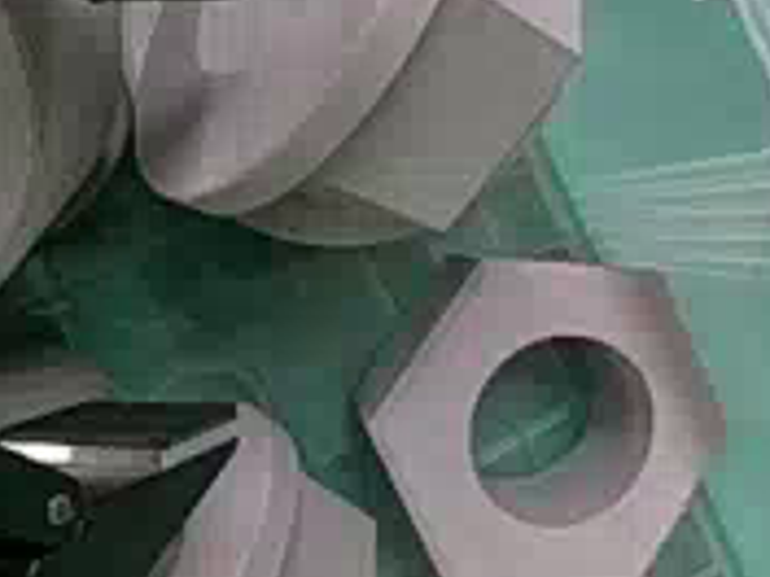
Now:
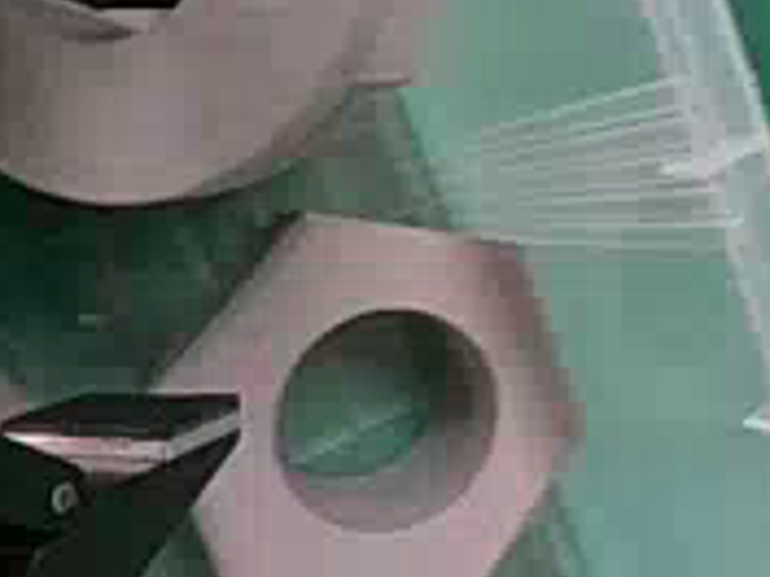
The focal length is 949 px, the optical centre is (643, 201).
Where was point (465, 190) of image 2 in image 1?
[608, 221]
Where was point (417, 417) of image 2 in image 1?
[577, 425]
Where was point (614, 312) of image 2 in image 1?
[753, 330]
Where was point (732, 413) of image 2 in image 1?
out of view
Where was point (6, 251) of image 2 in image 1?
[233, 299]
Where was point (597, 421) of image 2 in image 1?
[739, 422]
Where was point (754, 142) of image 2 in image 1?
out of view
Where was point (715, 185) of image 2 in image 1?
out of view
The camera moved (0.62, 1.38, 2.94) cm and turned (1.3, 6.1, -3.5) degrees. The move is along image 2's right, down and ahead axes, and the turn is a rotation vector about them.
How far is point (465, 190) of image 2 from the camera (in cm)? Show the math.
Match in image 1: (608, 221)
Lens distortion: small
Corrected for the turn = (608, 221) rotated by (-1.3, -6.1, 3.5) degrees = (504, 238)
Shift in y = 238 - 190 = 48 px
Pixels from centre = 238 - 201 = 37 px
Depth = (focal length * move down - pixels from centre * move ahead) / shift = (949 * 1.38 - 37 * 2.94) / 48 = (1309.62 - 108.78) / 48 = 1200.84 / 48 = 25.0 cm
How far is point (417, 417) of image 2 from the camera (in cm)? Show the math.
Match in image 1: (577, 425)
Lens distortion: small
Corrected for the turn = (577, 425) rotated by (-1.3, -6.1, 3.5) degrees = (459, 444)
Shift in x = 459 - 417 = 42 px
Pixels from centre = 459 - 643 = -184 px
Depth = (focal length * move right - pixels from centre * move ahead) / shift = (949 * 0.62 - (-184) * 2.94) / 42 = (588.38 - (-540.96)) / 42 = 1129.34 / 42 = 26.9 cm
